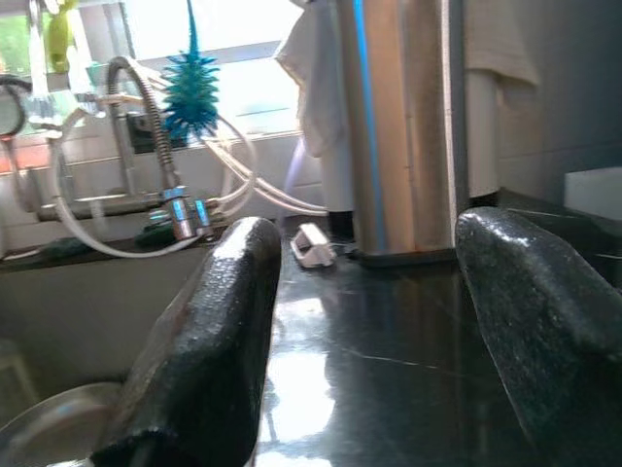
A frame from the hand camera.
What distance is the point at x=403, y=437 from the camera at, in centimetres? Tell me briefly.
Seen from the camera, the point at x=403, y=437 lies at a depth of 16.2 centimetres.

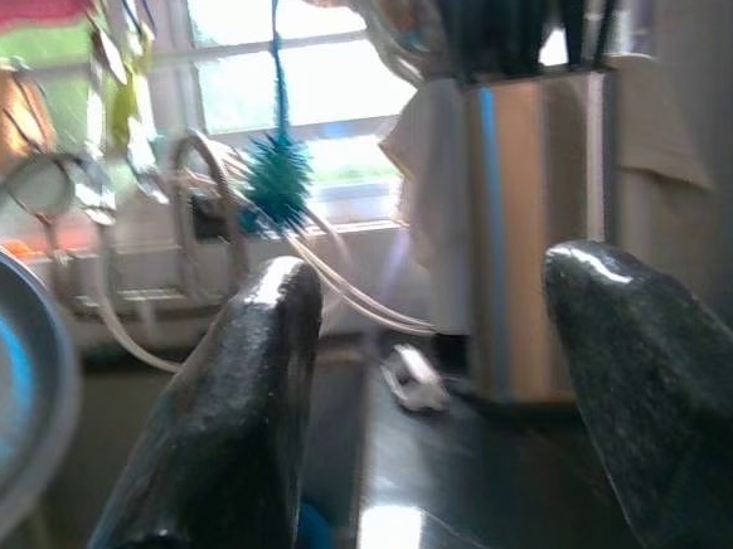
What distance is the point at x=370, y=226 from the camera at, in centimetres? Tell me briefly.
Seen from the camera, the point at x=370, y=226 lies at a depth of 59.3 centimetres.

